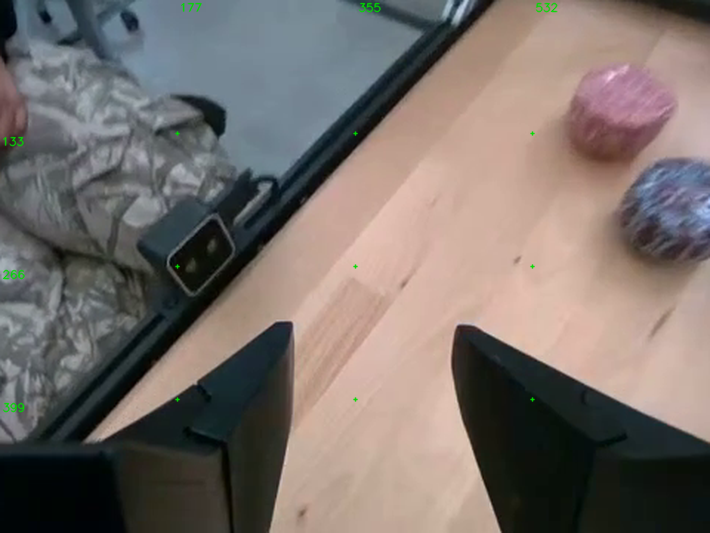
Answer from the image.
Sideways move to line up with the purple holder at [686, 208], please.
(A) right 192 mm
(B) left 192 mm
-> (A)
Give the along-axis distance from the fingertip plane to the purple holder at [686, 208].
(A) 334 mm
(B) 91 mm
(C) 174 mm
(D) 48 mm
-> (C)
